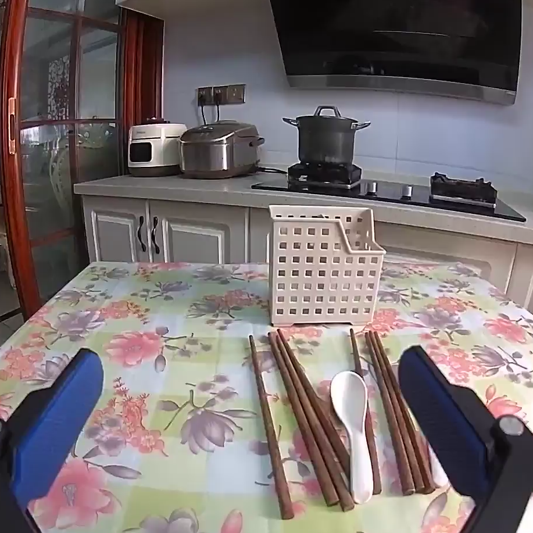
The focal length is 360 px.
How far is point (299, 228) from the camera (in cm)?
42.5
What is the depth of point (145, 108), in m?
1.709
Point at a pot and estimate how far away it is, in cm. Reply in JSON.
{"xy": [325, 137], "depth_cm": 107.0}
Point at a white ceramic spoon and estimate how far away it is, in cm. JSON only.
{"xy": [347, 389], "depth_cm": 32.2}
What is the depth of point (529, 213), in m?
0.852
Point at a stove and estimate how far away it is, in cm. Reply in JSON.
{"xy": [476, 197], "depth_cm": 91.0}
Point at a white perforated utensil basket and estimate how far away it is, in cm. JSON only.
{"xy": [325, 268], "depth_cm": 44.1}
